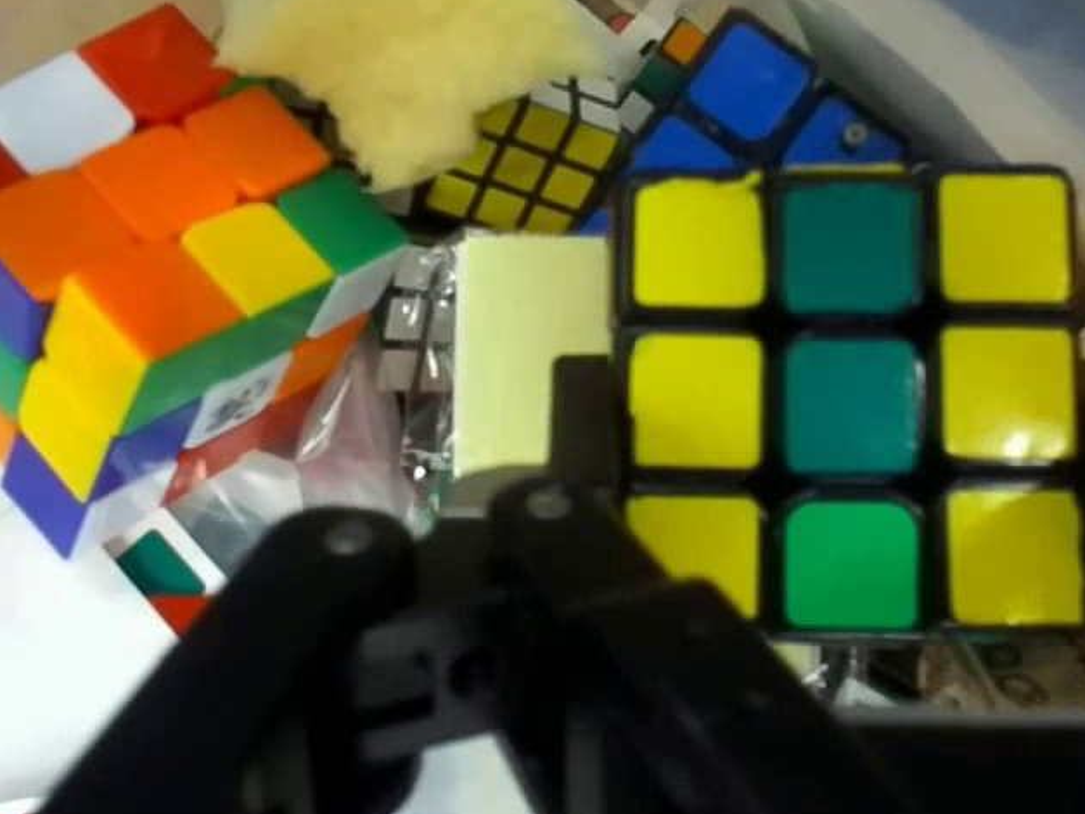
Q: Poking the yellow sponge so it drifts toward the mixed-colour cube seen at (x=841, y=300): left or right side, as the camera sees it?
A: Left
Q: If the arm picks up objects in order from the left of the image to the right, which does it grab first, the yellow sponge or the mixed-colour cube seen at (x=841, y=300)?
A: The yellow sponge
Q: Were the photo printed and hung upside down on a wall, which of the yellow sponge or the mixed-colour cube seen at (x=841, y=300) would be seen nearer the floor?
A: The yellow sponge
